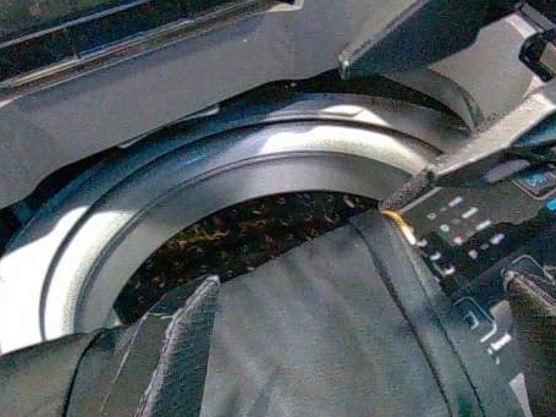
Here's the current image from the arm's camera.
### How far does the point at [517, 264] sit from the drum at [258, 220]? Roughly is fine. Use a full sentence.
The distance separating the drum at [258, 220] and the point at [517, 264] is roughly 42 centimeters.

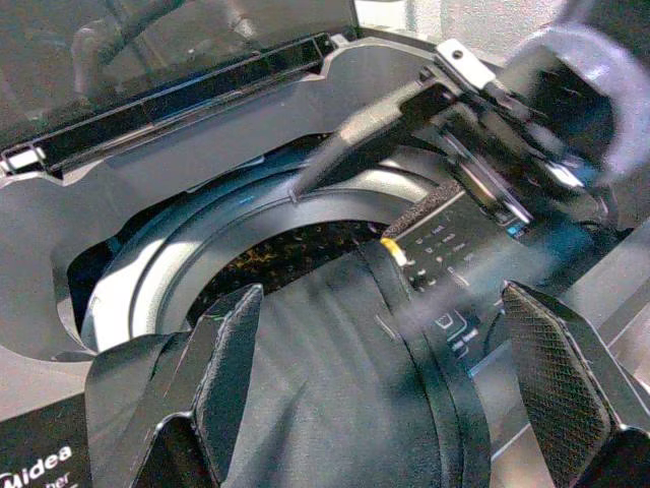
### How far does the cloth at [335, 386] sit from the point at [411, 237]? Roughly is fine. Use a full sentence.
The distance separating the point at [411, 237] and the cloth at [335, 386] is roughly 9 centimeters.

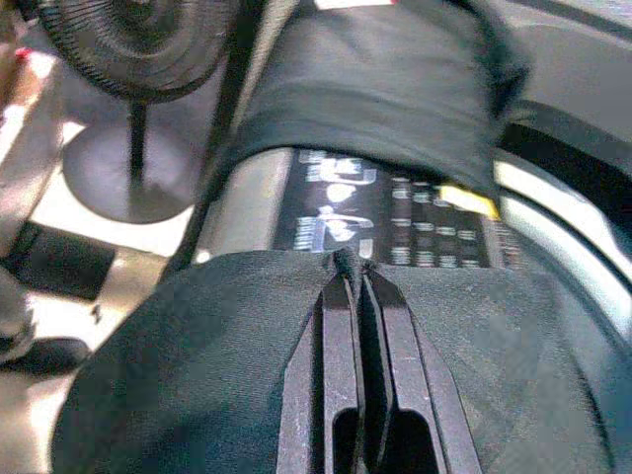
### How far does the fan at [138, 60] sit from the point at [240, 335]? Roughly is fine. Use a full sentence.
The distance separating the point at [240, 335] and the fan at [138, 60] is roughly 67 centimeters.

